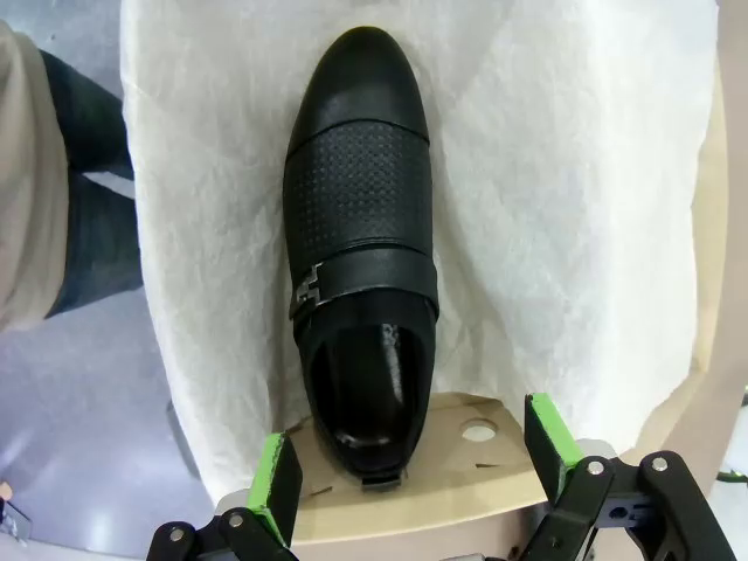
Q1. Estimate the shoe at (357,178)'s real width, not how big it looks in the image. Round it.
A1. 7 centimetres

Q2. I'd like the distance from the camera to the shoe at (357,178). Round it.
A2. 21 centimetres

